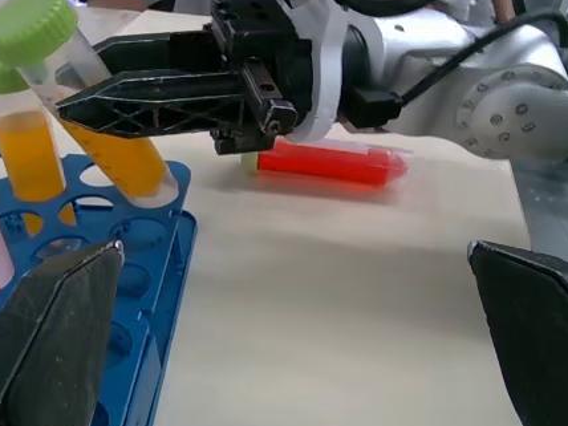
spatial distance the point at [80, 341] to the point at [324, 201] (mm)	283
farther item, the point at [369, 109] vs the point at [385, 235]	point at [385, 235]
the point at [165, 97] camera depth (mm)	211
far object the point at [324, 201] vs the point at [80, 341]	point at [324, 201]
